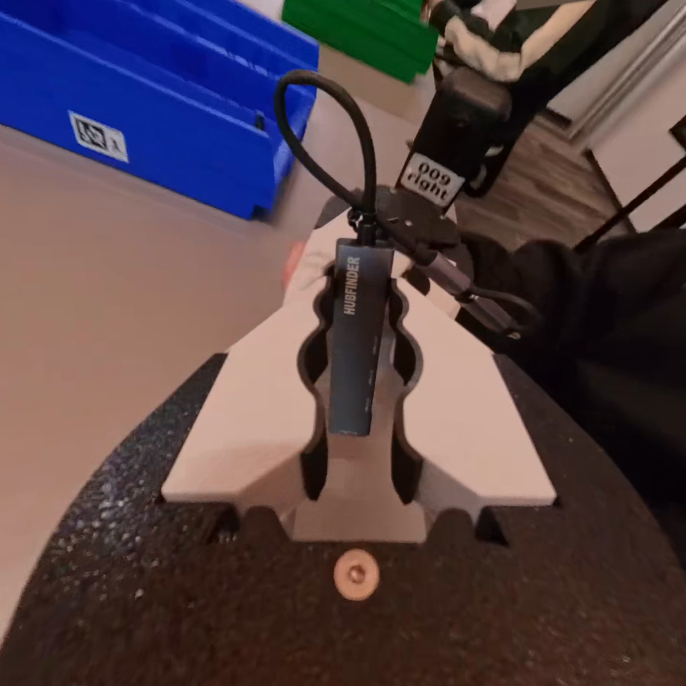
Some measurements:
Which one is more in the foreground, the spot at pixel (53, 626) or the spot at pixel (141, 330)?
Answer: The spot at pixel (53, 626).
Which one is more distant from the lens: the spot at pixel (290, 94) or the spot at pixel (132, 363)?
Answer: It would be the spot at pixel (290, 94).
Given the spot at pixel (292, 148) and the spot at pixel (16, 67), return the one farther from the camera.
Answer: That's the spot at pixel (16, 67).
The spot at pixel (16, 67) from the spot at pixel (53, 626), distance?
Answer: roughly 0.380 m
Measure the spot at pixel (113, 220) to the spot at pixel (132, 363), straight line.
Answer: Somewhere around 0.135 m.
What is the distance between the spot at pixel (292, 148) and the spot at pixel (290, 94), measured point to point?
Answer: Best guess: 0.371 m.
